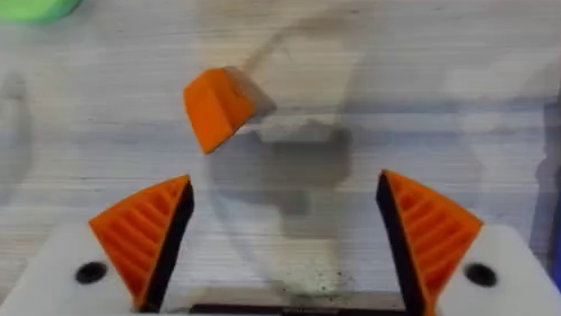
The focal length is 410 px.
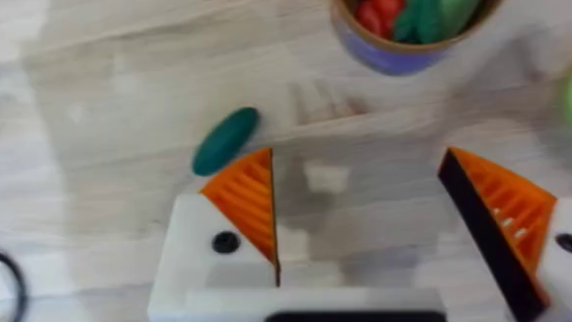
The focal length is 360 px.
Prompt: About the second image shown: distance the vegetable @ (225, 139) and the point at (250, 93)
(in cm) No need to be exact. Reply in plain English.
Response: Approximately 7 centimeters.

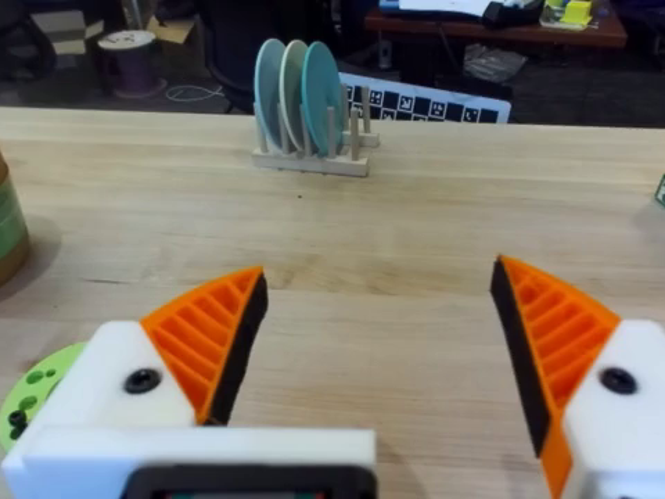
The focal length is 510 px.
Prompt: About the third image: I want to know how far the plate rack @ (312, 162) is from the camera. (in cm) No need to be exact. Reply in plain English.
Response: Roughly 54 centimeters from the viewpoint.

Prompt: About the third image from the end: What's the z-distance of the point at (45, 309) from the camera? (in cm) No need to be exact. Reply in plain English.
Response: About 10 centimeters from the camera.

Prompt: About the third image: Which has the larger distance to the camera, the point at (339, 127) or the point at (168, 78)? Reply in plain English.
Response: Farther: the point at (168, 78)

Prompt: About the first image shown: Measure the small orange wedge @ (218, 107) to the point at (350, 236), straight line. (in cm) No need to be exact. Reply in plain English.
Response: Close to 16 centimeters.

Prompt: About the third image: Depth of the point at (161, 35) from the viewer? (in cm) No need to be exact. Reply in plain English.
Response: The point at (161, 35) sits about 296 centimeters away.

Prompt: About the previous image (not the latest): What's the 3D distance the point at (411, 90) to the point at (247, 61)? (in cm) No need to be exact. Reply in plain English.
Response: It comes to 18 centimeters.

